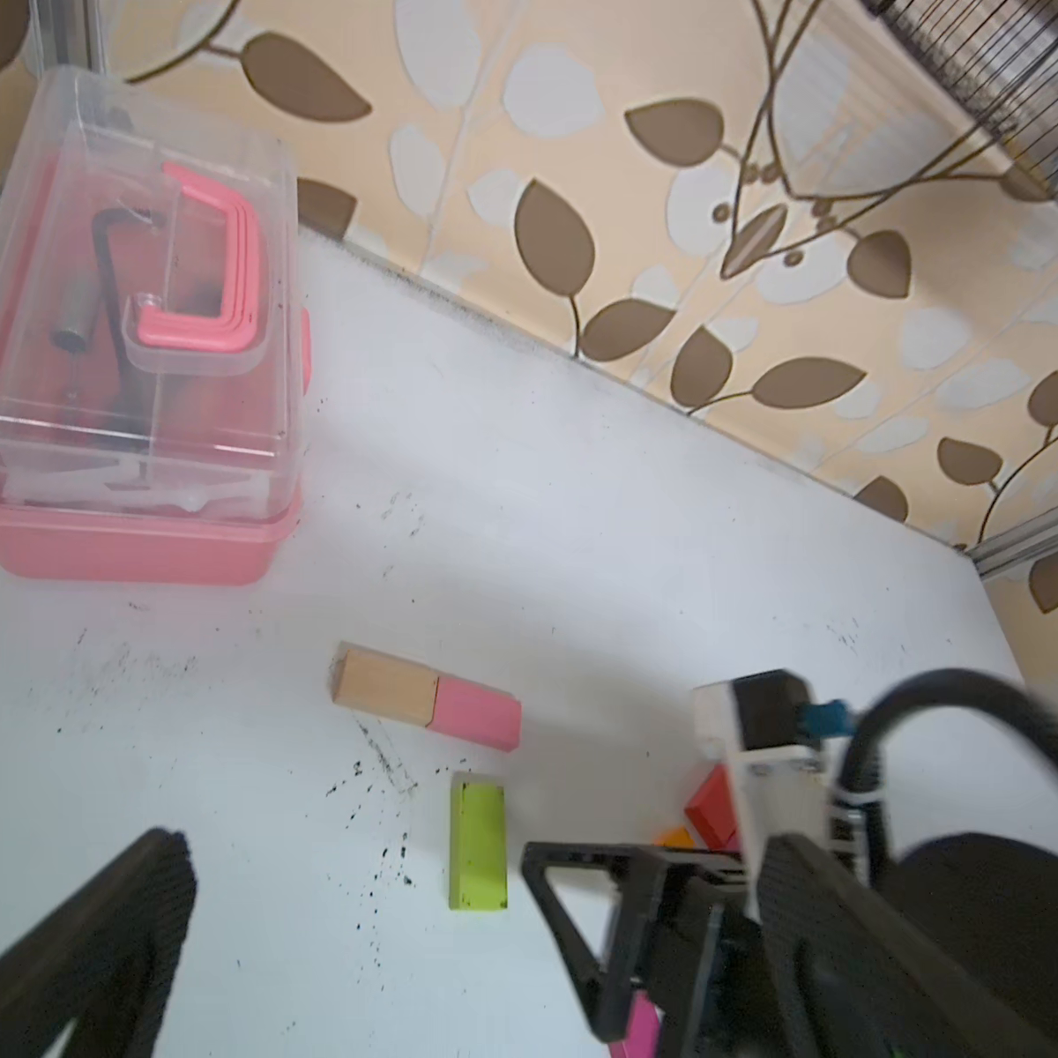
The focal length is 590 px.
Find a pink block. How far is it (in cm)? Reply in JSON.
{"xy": [478, 714], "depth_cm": 37.1}
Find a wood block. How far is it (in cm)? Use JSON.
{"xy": [384, 685], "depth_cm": 35.6}
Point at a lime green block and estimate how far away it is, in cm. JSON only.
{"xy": [478, 799], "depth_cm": 34.7}
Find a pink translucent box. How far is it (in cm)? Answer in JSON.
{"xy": [120, 394], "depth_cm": 27.0}
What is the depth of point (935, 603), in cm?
71.3
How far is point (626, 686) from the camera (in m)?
0.45
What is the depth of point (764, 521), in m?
0.64
